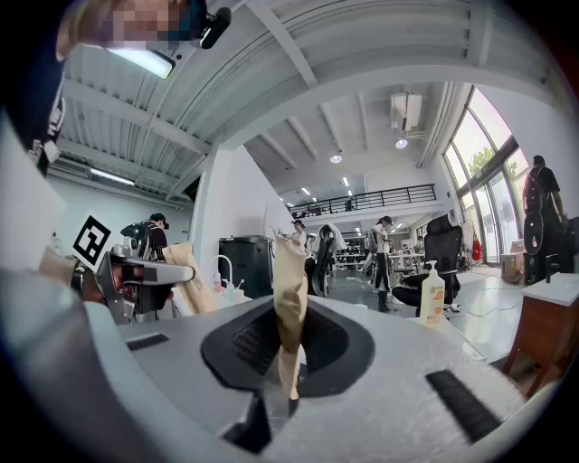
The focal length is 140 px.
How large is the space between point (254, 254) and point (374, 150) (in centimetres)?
723.9

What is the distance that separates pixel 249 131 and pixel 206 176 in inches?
32.40

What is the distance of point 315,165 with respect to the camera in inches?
277.58

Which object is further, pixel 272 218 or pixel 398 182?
pixel 398 182

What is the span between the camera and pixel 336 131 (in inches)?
197.73

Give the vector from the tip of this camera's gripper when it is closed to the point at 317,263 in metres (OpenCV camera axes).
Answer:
(0.265, 0.307, 1.215)

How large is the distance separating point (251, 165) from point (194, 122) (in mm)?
2113

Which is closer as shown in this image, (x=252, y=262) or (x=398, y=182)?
(x=252, y=262)

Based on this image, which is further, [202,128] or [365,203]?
[365,203]

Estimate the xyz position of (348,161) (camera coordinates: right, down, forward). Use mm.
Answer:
(2898, -3347, 6173)

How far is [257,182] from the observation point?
3.581 m

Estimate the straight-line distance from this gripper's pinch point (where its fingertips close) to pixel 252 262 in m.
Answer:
1.480

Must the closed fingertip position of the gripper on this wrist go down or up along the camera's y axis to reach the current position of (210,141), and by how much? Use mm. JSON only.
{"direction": "up", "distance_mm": 1508}

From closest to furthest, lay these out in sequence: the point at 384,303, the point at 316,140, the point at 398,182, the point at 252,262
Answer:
the point at 384,303 → the point at 252,262 → the point at 398,182 → the point at 316,140

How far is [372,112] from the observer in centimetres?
368.4

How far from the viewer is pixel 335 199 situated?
6.612 m

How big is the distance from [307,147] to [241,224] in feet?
18.513

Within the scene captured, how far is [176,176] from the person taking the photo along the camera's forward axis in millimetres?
2687

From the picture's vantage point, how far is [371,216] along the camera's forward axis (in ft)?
17.563

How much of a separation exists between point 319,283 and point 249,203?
254.2 centimetres

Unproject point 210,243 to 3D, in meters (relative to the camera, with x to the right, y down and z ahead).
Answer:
(-0.963, 0.191, 1.476)

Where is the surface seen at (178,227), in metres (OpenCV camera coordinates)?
(-3.532, -0.007, 3.558)

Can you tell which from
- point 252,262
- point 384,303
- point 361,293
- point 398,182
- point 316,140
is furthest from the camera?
point 316,140

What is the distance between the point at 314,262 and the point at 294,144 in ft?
21.443

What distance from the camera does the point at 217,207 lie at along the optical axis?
1.606 m

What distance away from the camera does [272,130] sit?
5.282 meters

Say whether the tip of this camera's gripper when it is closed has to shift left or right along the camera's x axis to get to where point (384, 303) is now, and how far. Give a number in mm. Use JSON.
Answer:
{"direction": "right", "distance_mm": 457}
